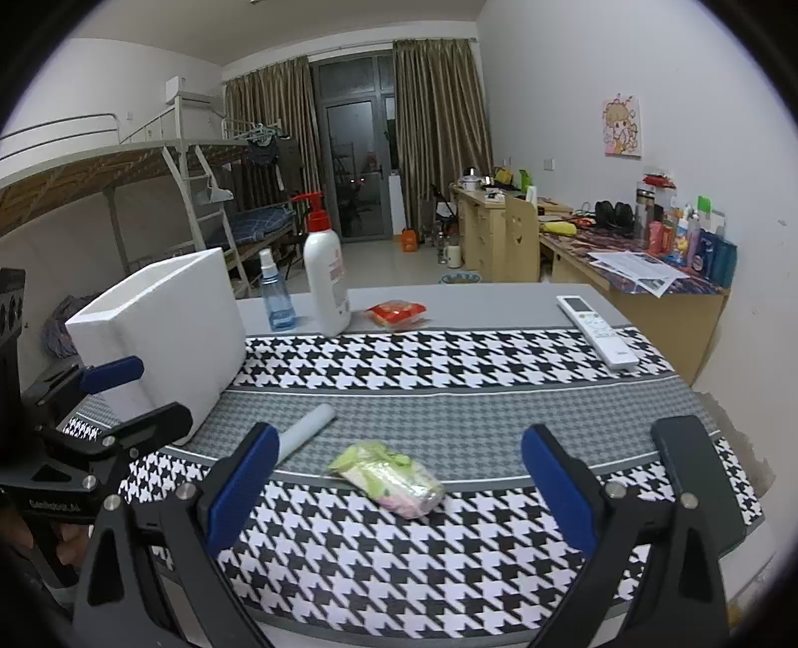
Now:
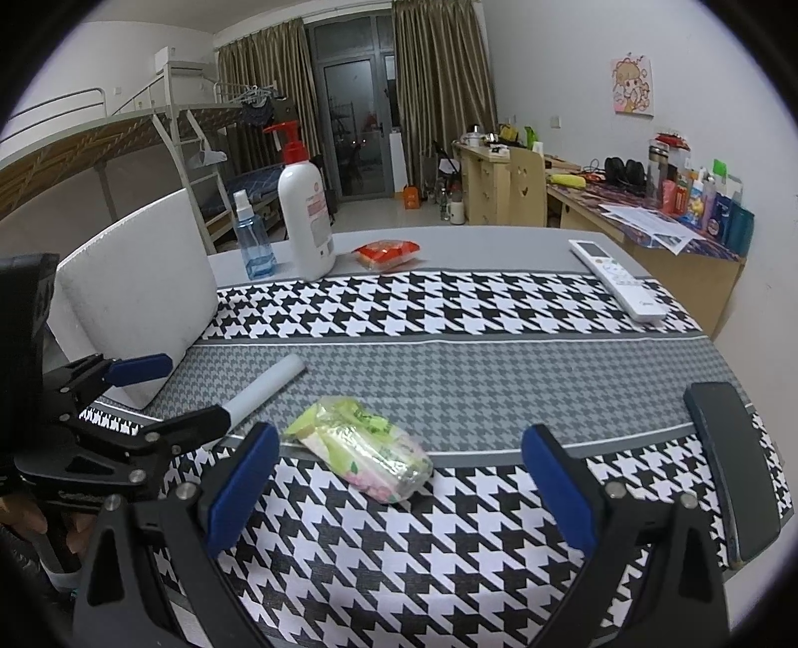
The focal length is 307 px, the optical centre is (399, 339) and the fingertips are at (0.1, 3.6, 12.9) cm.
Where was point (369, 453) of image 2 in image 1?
[398, 481]
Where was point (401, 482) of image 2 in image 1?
[423, 501]
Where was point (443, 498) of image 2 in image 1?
[452, 514]
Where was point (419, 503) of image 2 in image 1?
[434, 518]
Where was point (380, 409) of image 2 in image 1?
[401, 449]
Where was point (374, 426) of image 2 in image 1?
[400, 461]
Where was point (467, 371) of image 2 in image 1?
[468, 418]
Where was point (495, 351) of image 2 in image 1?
[490, 401]
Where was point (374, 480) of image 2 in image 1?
[402, 501]
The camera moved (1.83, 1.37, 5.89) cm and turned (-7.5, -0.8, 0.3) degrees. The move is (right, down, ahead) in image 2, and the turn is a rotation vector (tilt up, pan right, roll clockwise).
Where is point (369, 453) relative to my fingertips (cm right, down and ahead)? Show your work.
Same point in image 1: (398, 481)
Lens distortion: small
Corrected for the turn = (398, 481) rotated by (7.5, 0.8, -0.3) degrees = (403, 435)
Parallax in x = 403 - 369 = 34 px
Pixels from centre = 403 - 399 = 4 px
Depth = (focal length × move right - pixels from centre × move ahead) / parallax = (307 × 1.83 - 4 × 5.89) / 34 = (561.81 - 23.56) / 34 = 538.25 / 34 = 15.8 cm
Right of the camera ≈ -1.7 cm
Down from the camera ≈ 6.2 cm
Offset = (right, down, depth) - fingertips = (-1.7, 6.2, 15.8) - (0.1, 3.6, 12.9) = (-1.8, 2.6, 2.9) cm
Is that point where the fingertips would close? no
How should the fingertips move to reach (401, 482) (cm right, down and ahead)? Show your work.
Same point in image 1: (423, 501)
Lens distortion: too large to triangulate
Estimated depth ≈ 14.1 cm
Right of the camera ≈ 0.1 cm
Down from the camera ≈ 7.1 cm
Offset = (right, down, depth) - fingertips = (0.1, 7.1, 14.1) - (0.1, 3.6, 12.9) = (0.0, 3.5, 1.2) cm
Is that point where the fingertips would close? no
